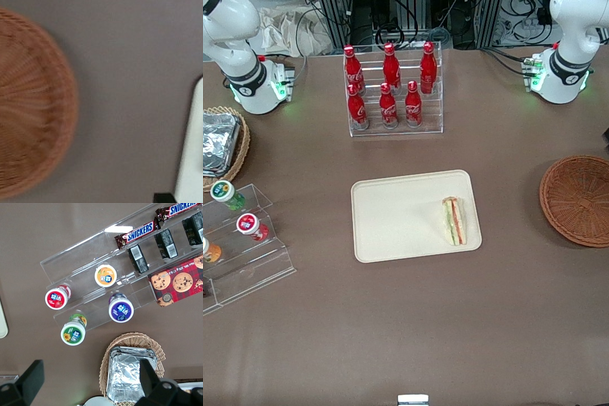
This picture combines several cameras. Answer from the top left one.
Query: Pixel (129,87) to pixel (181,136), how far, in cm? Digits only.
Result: 11.9
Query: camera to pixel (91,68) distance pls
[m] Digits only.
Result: 0.651
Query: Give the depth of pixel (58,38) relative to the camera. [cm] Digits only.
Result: 64.0
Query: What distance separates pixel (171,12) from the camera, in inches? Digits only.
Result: 25.2
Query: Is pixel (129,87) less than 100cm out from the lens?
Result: yes
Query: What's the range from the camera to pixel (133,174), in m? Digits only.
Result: 0.686
